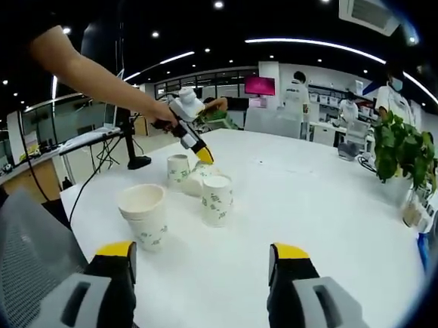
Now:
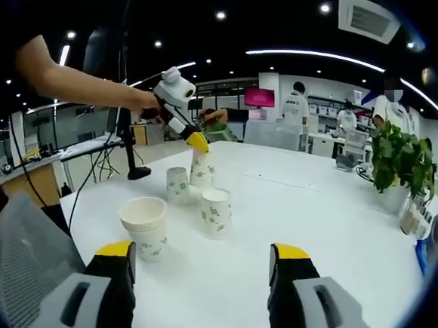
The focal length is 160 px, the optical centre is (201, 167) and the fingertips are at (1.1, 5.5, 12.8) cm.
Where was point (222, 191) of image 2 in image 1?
[223, 178]
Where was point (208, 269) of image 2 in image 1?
[209, 257]
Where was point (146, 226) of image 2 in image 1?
[146, 214]
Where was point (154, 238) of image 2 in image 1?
[154, 227]
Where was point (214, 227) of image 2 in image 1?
[215, 214]
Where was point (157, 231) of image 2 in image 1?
[157, 220]
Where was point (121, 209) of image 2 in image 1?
[120, 198]
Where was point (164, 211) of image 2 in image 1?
[164, 198]
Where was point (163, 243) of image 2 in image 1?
[163, 232]
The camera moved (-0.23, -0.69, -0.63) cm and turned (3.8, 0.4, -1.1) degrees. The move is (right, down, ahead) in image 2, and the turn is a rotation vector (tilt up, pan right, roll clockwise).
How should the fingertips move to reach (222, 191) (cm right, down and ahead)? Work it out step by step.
Match in image 1: (223, 178)
Lens distortion: small
Corrected for the turn = (223, 178) rotated by (-3.8, -0.4, 1.1) degrees = (222, 189)
Parallax in y = 189 − 191 = -2 px, too small to triangulate
Estimated depth ≈ 30.8 cm
Right of the camera = (x − centre x) × depth / focal length = (222 − 201) × 30.8 / 160 = 4.0 cm
Down from the camera = (y − centre y) × depth / focal length = (191 − 167) × 30.8 / 160 = 4.6 cm
From the fingertips = (right, down, depth) − fingertips = (4.0, 4.6, 30.8) − (1.1, 5.5, 12.8) = (2.9, -0.9, 18.0) cm
Would closing now pinch that exact spot? no
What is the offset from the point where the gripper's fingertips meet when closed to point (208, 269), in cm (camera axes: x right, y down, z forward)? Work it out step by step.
Match in image 1: (209, 257)
Lens distortion: too large to triangulate
Estimated depth ≈ 22.0 cm
Right of the camera ≈ 1.1 cm
Down from the camera ≈ 16.4 cm
From the fingertips = (right, down, depth) − fingertips = (1.1, 16.4, 22.0) − (1.1, 5.5, 12.8) = (0.0, 10.9, 9.2) cm
Would closing now pinch that exact spot? no
